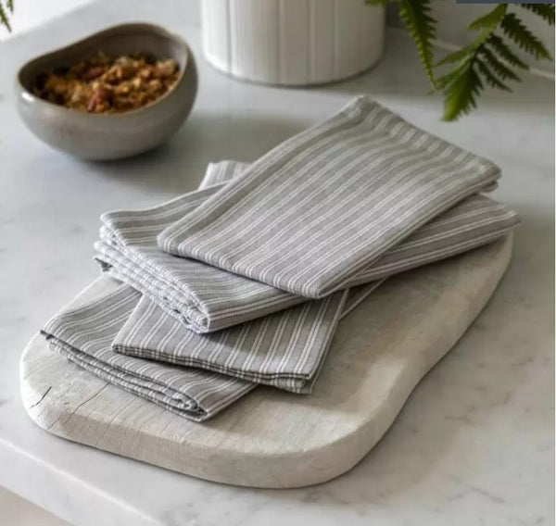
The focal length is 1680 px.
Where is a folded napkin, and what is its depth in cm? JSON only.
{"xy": [244, 294], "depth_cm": 92.9}
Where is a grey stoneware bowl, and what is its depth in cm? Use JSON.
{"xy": [110, 125], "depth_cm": 109.9}
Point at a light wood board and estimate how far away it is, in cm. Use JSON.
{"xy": [276, 414], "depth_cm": 89.9}
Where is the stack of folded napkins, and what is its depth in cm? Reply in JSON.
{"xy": [272, 259], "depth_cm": 95.0}
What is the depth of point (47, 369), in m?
0.933
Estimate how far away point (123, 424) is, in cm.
89.2
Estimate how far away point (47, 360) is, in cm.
93.9
